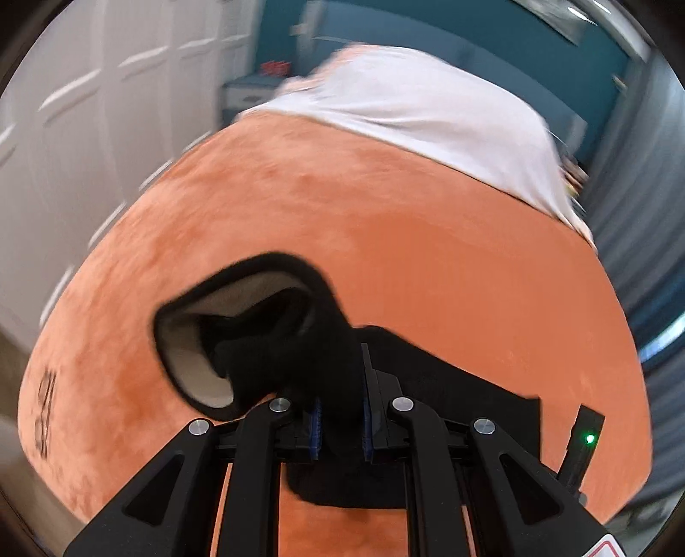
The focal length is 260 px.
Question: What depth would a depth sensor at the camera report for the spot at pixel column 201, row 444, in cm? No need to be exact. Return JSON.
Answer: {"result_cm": 6}

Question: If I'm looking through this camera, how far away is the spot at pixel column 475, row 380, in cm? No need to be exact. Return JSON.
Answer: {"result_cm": 35}

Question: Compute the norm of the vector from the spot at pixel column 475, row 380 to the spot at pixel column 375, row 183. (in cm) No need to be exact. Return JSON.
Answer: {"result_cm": 52}

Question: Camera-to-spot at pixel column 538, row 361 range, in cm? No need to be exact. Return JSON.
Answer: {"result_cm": 42}

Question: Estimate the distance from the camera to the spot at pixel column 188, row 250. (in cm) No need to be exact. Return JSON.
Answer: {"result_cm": 39}

